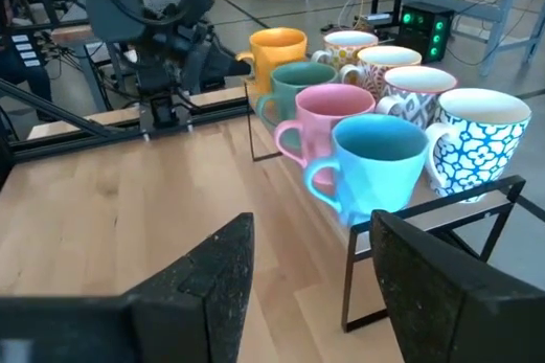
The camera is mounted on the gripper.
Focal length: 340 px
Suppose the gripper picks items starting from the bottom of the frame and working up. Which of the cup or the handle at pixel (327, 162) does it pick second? the cup
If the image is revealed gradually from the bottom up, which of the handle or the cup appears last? the cup
